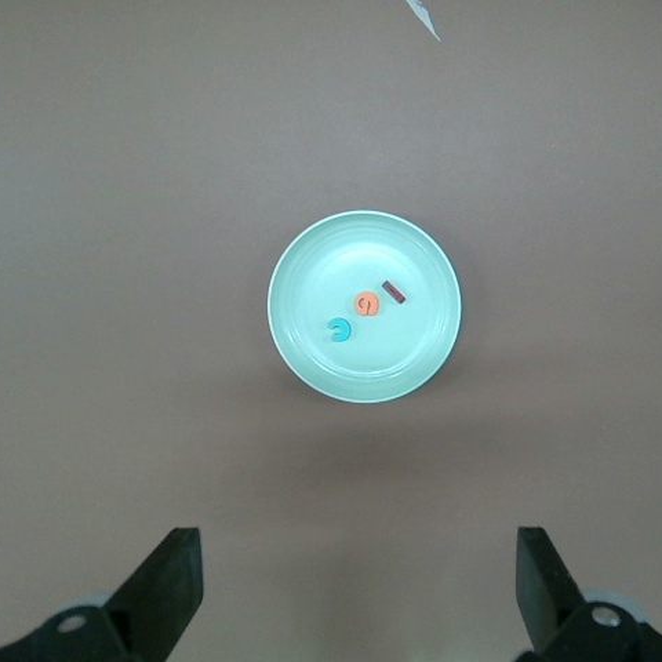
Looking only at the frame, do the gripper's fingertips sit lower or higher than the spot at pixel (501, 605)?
higher
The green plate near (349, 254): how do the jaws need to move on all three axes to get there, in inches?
1.5 in to the left, 4.5 in up, 15.9 in forward
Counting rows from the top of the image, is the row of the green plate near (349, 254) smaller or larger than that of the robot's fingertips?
smaller
